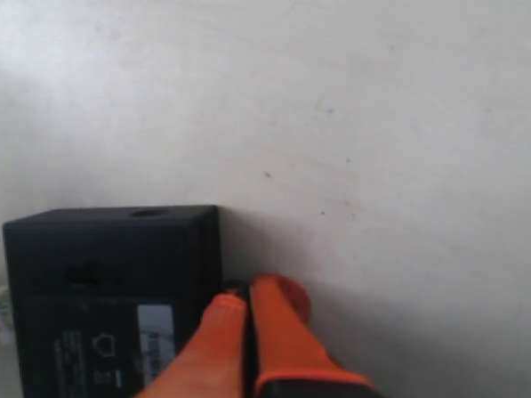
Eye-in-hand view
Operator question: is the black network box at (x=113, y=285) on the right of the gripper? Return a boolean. false
